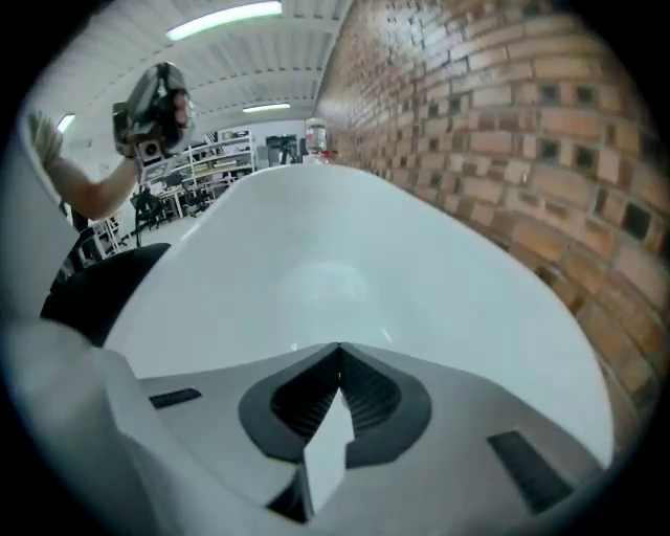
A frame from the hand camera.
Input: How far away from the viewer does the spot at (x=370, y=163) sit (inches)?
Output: Looks like 33.5 in.
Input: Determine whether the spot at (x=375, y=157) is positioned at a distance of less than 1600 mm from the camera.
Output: Yes
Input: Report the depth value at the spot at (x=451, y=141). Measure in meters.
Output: That's 0.315 m.
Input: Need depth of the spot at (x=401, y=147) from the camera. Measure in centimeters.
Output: I'd estimate 53.6 cm.
